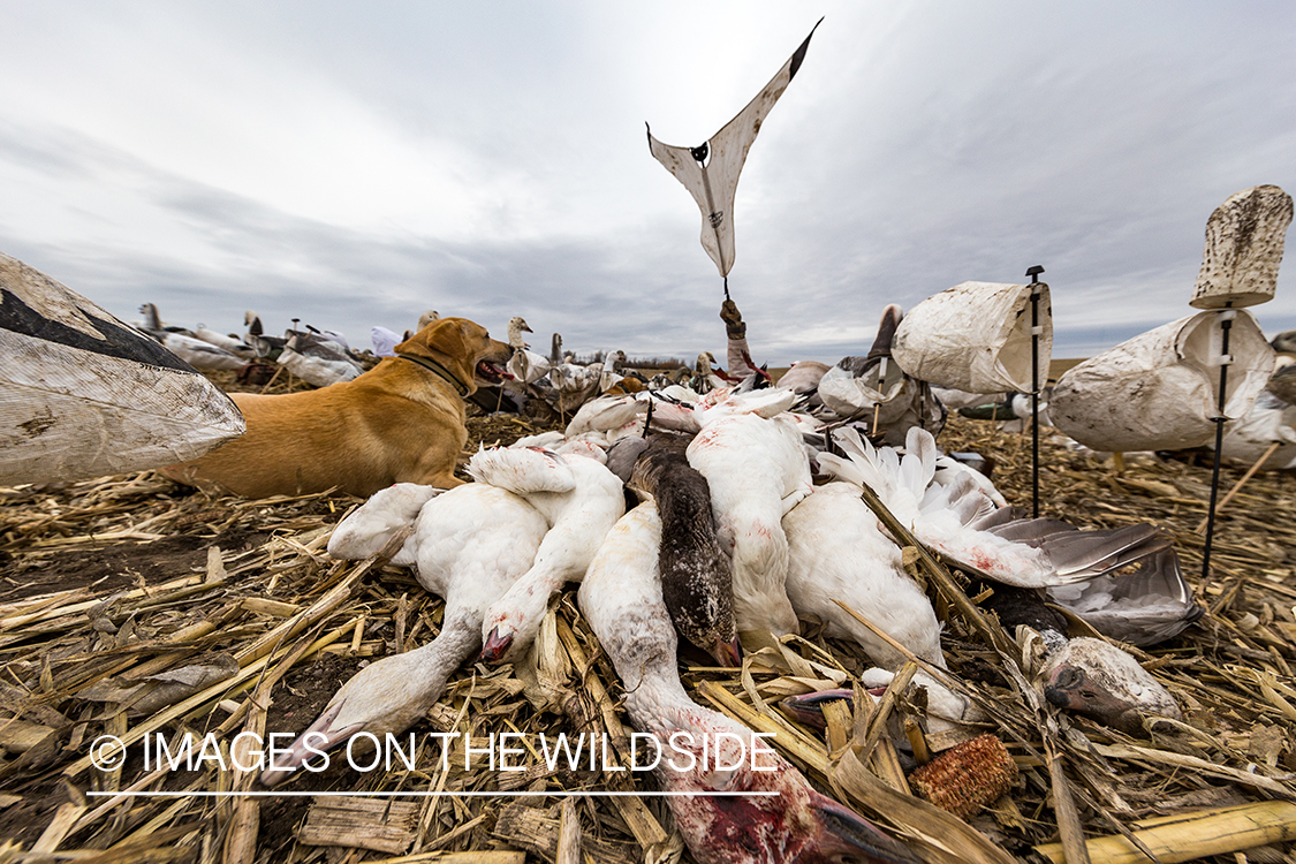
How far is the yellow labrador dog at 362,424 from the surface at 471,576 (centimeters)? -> approximately 71.1 cm
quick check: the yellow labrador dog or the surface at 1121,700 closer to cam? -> the surface at 1121,700
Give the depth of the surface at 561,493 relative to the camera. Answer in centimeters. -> approximately 78.8 cm
